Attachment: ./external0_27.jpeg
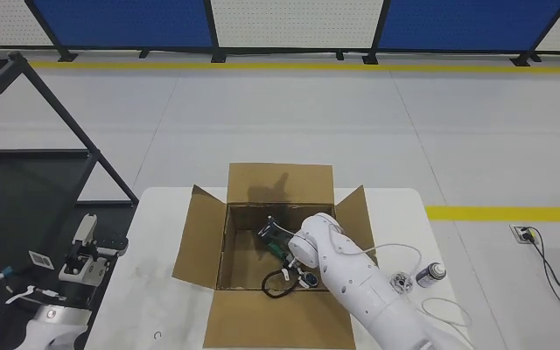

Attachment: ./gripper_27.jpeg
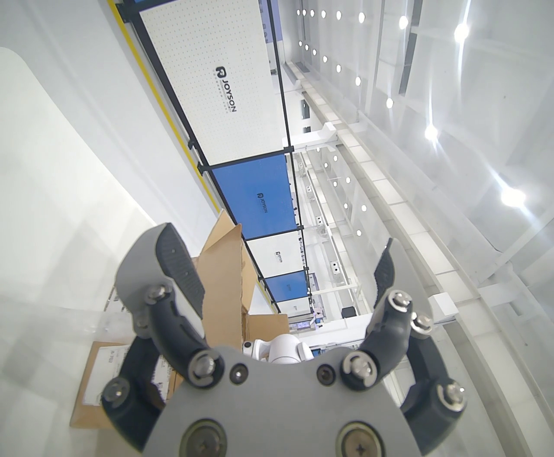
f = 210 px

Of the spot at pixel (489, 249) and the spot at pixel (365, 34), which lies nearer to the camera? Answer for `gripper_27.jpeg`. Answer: That's the spot at pixel (489, 249).
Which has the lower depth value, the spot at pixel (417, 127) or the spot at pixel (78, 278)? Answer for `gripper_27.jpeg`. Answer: The spot at pixel (78, 278), I think.
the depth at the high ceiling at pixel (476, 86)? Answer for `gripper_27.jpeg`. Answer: Looks like 3.29 meters.
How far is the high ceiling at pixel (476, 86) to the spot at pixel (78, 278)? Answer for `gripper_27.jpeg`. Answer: Estimated: 5.44 meters.
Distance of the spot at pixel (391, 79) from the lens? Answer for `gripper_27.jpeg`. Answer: It's about 5.08 meters away.
